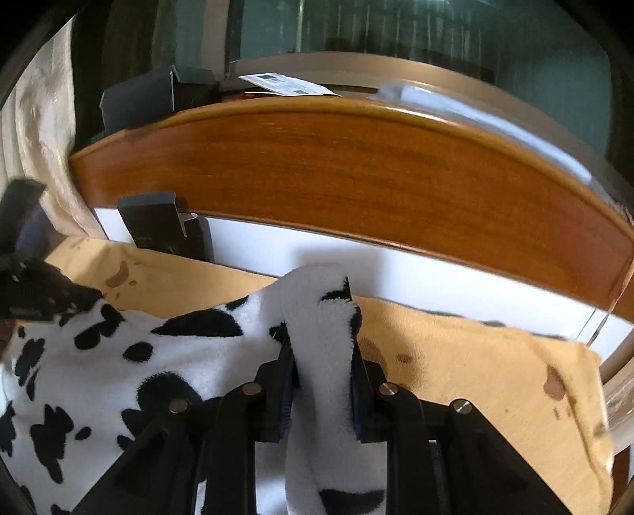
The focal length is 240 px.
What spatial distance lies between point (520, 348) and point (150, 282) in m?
0.36

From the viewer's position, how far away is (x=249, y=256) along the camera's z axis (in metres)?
0.24

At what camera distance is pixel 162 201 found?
0.20m

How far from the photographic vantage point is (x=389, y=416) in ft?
0.22

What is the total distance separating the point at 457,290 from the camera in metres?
0.19

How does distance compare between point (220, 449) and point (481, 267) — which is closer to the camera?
point (220, 449)

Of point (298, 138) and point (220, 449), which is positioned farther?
point (298, 138)

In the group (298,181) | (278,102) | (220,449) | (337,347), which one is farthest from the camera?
(298,181)

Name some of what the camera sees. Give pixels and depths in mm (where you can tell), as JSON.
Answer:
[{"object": "curved wooden headboard", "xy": [356, 178], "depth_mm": 165}, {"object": "sill", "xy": [356, 66]}, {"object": "dark box", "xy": [158, 230], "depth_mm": 229}, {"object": "beige curtain", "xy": [36, 139]}]

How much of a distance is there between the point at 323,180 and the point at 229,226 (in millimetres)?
110

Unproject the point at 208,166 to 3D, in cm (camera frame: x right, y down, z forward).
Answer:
(-9.8, -9.7, 18.5)

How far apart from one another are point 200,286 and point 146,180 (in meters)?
0.14

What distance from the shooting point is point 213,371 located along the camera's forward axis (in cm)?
12.3

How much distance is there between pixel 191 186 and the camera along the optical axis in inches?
7.97

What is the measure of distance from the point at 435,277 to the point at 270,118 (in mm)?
185

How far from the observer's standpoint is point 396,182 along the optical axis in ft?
0.52

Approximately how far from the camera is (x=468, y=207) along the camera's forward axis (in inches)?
5.90

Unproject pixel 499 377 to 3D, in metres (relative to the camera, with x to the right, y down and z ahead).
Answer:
(0.143, 0.080, 0.140)
